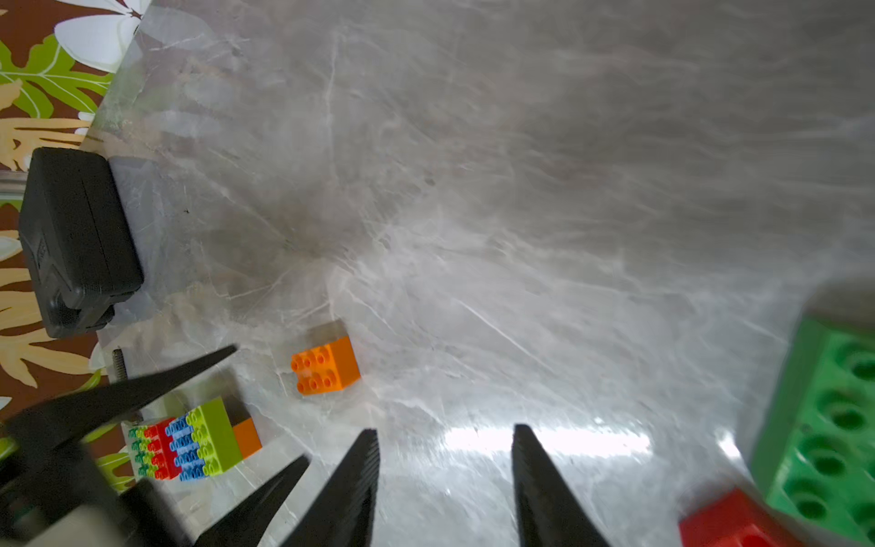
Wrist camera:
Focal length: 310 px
Q1. Is the lime brick at column 220, row 454's pixel column index in the image higher than the red lego brick at column 733, row 523's?
a: no
b: yes
A1. a

Q2. Which object has less sideways clearance from the picture's right border, the lime brick at column 220, row 454 or the red lego brick at column 733, row 523?
a: the red lego brick
b: the lime brick
A2. a

